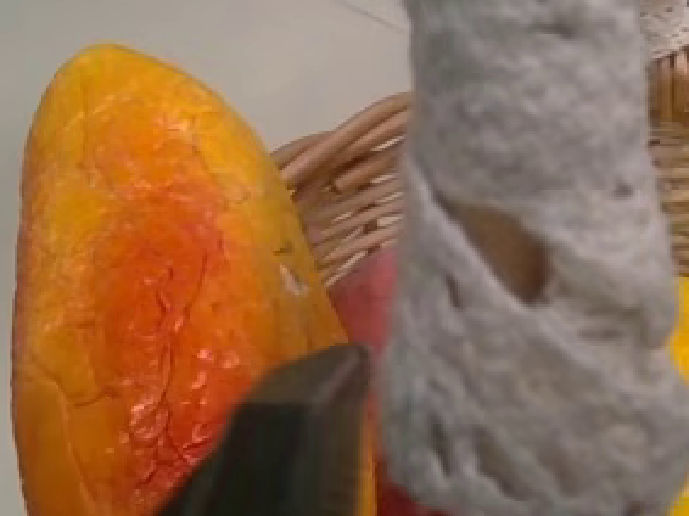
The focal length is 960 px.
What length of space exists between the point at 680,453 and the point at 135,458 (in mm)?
85

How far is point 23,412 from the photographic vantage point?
0.14m

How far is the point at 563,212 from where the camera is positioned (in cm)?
6.3

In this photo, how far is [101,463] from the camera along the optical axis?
0.435 feet

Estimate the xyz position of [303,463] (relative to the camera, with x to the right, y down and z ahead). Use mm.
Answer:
(-3, 15, 72)

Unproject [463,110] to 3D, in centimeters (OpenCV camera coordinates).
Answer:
(0.8, -1.0, 6.7)

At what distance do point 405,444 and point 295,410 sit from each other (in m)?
0.01

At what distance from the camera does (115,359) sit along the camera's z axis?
0.453 ft

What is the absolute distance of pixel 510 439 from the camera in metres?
0.07

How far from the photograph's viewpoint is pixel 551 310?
0.06 m

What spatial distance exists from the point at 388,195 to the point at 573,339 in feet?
0.57

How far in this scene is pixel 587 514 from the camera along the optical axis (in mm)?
65

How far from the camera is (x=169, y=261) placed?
0.479ft

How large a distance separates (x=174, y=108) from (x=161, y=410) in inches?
2.21

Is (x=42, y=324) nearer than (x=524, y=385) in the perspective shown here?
No

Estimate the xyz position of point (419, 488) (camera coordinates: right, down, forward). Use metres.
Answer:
(0.005, 0.017, 0.068)

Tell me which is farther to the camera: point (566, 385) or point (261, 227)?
point (261, 227)

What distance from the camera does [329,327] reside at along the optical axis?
0.509ft

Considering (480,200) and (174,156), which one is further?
(174,156)

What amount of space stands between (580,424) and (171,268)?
0.09 m
